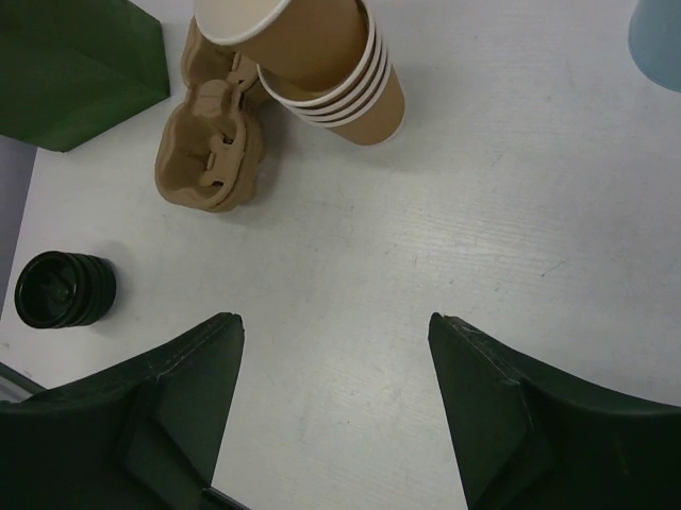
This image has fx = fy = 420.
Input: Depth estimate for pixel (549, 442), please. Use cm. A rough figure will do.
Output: ~7 centimeters.
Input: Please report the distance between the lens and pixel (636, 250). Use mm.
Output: ~298 millimeters.
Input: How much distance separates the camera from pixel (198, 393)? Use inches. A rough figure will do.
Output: ~4 inches.
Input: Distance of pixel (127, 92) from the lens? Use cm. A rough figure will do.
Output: ~49 centimeters.
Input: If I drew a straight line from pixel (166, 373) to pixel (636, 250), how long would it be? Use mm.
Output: ~329 millimeters.
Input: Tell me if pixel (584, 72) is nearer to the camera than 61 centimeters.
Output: Yep.
